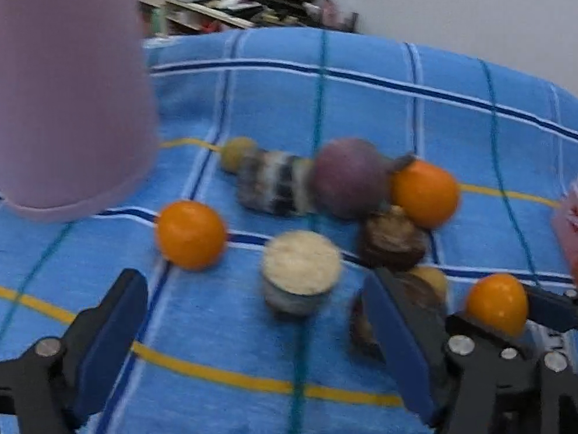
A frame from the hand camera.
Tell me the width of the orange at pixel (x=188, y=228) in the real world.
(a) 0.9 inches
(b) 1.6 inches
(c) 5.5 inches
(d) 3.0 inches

b

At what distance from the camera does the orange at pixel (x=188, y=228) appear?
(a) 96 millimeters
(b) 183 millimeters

b

